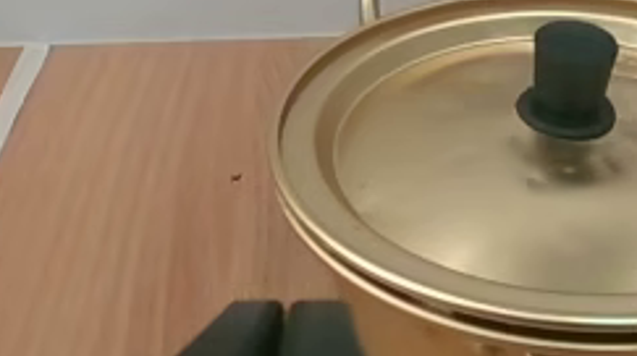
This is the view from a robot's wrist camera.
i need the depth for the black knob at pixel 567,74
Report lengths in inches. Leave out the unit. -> 10.8
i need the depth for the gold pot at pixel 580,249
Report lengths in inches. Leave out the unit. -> 9.7
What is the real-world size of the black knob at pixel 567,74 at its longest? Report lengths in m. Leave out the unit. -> 0.033
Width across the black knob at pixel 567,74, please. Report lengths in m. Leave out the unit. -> 0.021
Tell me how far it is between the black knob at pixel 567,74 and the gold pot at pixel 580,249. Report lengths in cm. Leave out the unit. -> 5.2
